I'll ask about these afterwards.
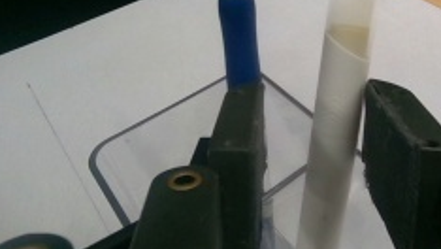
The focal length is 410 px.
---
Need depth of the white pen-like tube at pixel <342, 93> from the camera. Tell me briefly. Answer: 8.6 cm.
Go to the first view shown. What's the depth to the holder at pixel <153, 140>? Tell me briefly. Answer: 13.6 cm or so.
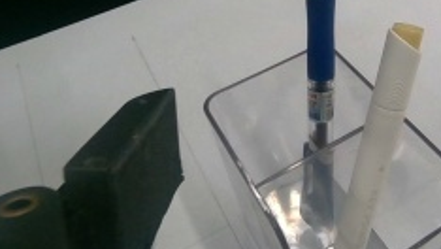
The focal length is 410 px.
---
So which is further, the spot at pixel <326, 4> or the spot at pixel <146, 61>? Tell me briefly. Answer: It would be the spot at pixel <146, 61>.
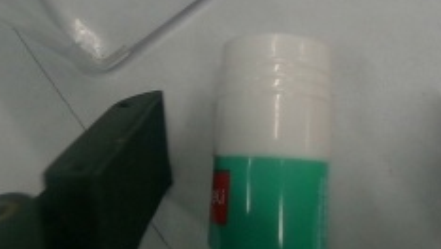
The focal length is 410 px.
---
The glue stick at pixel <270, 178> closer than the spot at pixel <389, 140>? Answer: yes
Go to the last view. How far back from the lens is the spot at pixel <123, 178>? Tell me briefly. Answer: Looks like 7.1 cm.
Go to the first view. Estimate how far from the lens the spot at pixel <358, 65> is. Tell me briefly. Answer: Its depth is about 8.3 cm.
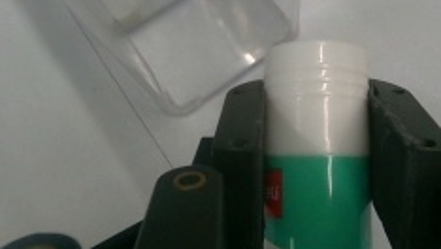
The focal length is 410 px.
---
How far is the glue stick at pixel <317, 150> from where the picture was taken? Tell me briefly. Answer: It's about 8.6 cm away.
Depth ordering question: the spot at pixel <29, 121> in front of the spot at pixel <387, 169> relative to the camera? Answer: no
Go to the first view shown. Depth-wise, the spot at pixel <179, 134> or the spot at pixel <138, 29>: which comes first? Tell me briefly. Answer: That's the spot at pixel <179, 134>.
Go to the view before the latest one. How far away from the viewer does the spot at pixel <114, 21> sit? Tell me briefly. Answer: 11.6 cm.
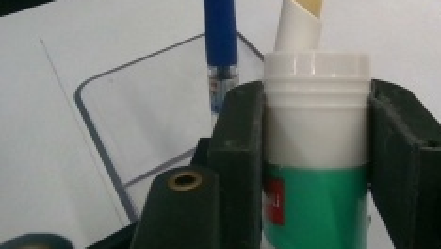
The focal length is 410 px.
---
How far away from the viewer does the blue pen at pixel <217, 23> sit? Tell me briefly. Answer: Roughly 14.4 cm from the viewpoint.
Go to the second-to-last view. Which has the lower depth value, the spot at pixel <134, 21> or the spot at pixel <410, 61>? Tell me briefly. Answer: The spot at pixel <410, 61> is nearer the lens.
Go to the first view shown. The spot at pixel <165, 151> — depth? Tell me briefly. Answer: Depth: 13.9 cm.
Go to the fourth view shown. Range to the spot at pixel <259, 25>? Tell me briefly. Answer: Approximately 15.6 cm.
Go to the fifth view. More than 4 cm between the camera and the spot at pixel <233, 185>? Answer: yes
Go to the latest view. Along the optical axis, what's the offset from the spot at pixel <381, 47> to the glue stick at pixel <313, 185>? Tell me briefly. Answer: About -20.1 cm.
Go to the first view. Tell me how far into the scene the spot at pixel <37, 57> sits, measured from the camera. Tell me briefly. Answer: Estimated at 34.1 cm.
